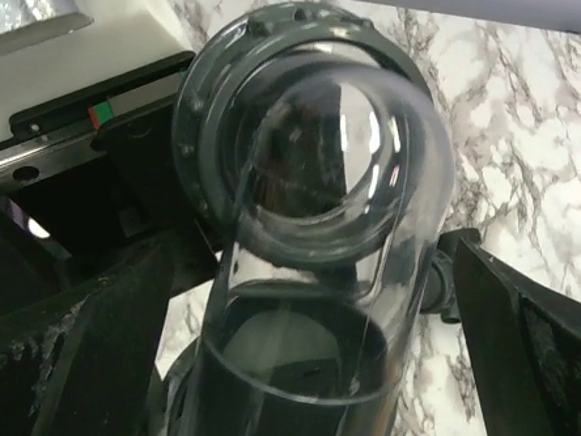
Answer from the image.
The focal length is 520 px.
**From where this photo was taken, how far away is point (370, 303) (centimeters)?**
Around 10.4 cm.

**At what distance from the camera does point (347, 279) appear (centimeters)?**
I'd say 10.4 cm.

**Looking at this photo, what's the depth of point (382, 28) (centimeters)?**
Roughly 69.5 cm.

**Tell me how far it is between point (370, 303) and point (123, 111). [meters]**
Straight line: 0.077 m.

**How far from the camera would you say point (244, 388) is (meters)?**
I'd say 0.111 m.

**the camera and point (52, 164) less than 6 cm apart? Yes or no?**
No

